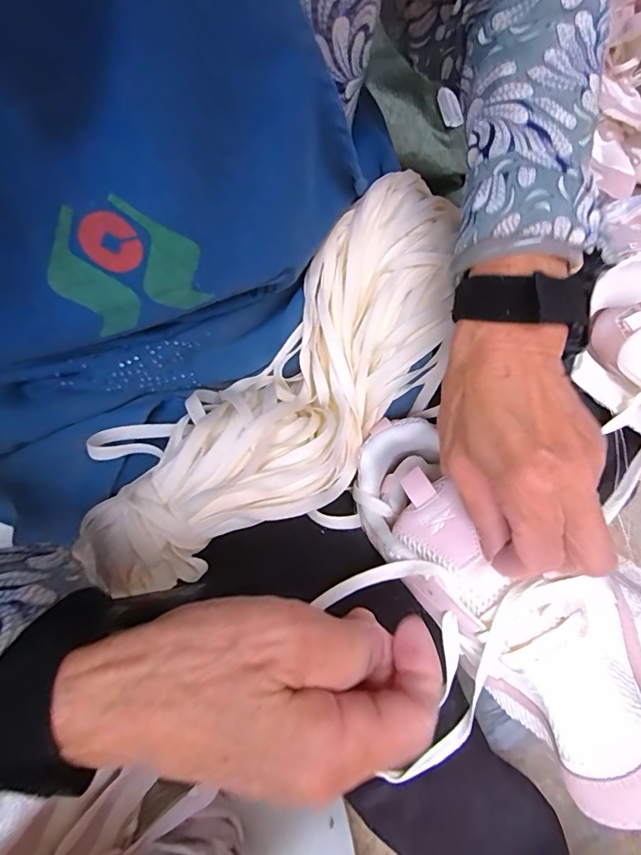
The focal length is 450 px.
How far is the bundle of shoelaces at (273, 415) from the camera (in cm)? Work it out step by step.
Endpoints: (74, 555), (456, 210)
True size: about 32.7 cm
Size in pixels = sqrt((456 - 74)^2 + (555 - 210)^2) = 515 px
Distance from the camera = focal length * true size / size in pixels = 450 * 32.7 / 515 = 28.6 cm
